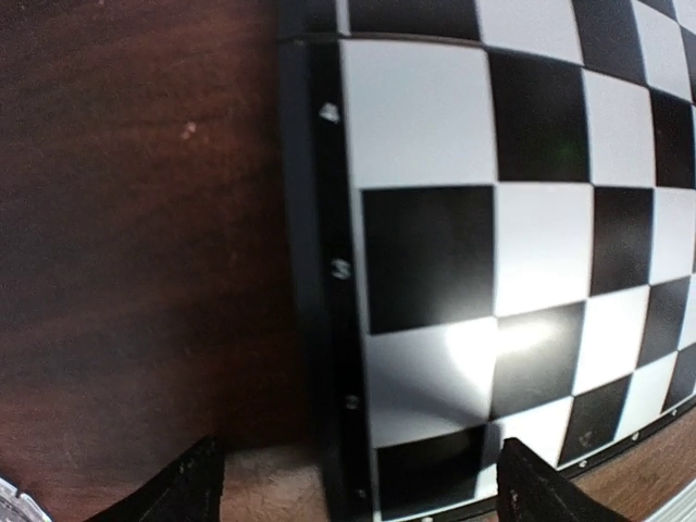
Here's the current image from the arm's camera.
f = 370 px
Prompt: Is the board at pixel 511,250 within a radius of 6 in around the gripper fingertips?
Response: Yes.

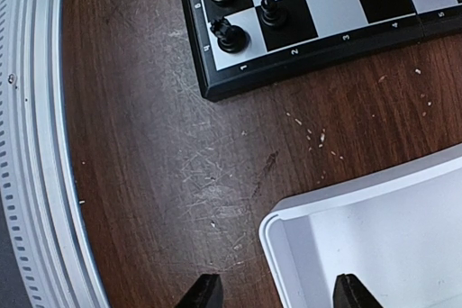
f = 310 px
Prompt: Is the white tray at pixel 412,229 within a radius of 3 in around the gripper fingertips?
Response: No.

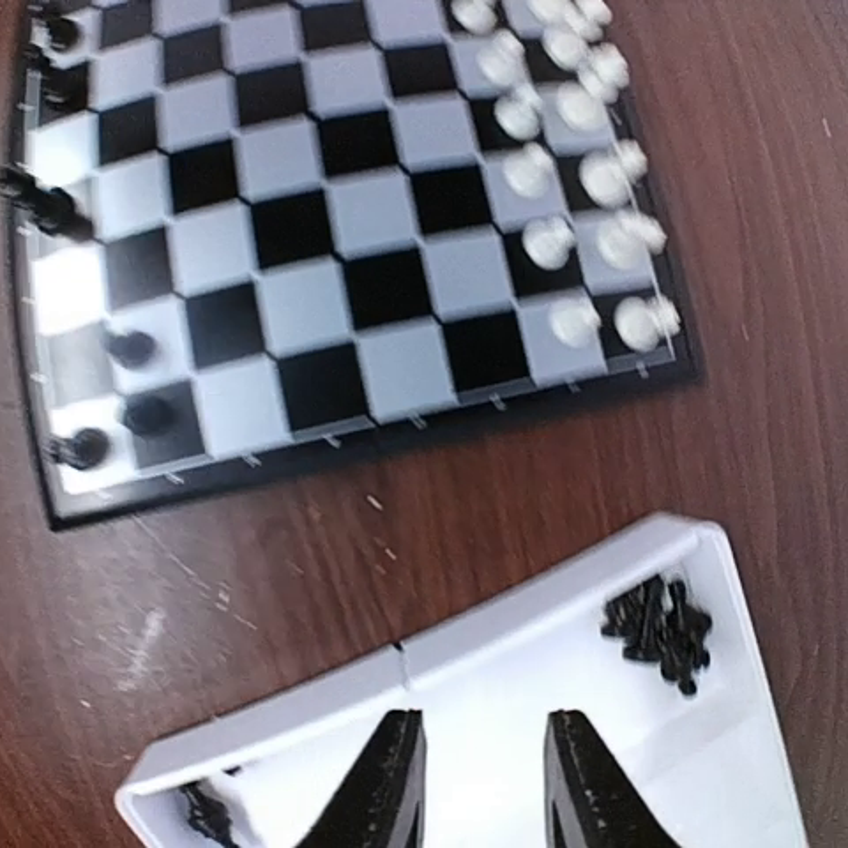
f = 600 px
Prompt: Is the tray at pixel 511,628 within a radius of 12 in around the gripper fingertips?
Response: Yes.

